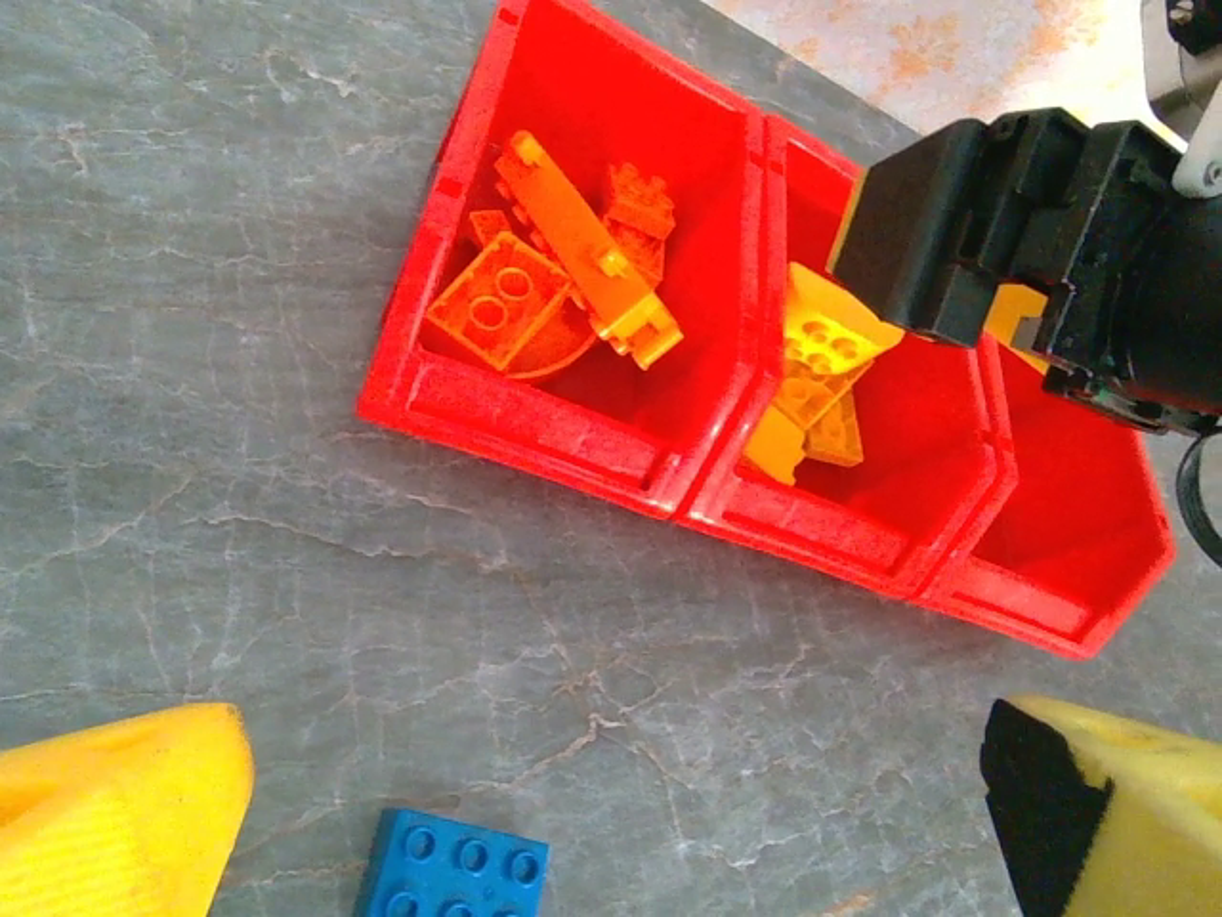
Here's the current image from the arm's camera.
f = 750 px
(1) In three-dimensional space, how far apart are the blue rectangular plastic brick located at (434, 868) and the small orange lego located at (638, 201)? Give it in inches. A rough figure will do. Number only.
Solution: 11
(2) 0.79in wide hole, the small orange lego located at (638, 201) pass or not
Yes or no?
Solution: No.
